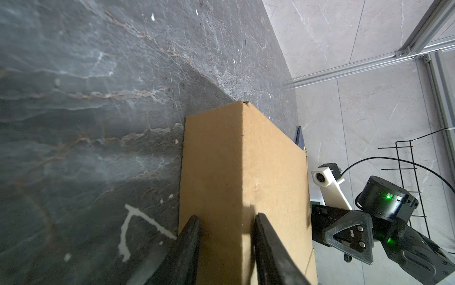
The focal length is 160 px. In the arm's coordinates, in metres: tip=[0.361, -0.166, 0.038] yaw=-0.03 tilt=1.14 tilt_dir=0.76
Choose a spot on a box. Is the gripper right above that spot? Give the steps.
Box: pixel (246, 160)
Going straight down, the gripper lands at: (225, 227)
Error right in the picture ≈ -0.002 m
Error up in the picture ≈ 0.036 m
Picture right, in the arm's axes = (cos(yaw), sin(yaw)) = (cos(-0.03), sin(-0.03)) = (1.000, -0.030)
Picture up, in the arm's axes = (-sin(yaw), cos(yaw)) = (0.030, 1.000)
Move = error right × picture right + error up × picture up = -0.002 × (1.000, -0.030) + 0.036 × (0.030, 1.000) = (-0.001, 0.036) m
New position = tip + move = (0.361, -0.166) + (-0.001, 0.036) = (0.360, -0.130) m
Distance to move = √((-0.001)² + 0.036²) = 0.036 m
Lined up (within 0.02 m)? 0.036 ≥ 0.02, so no
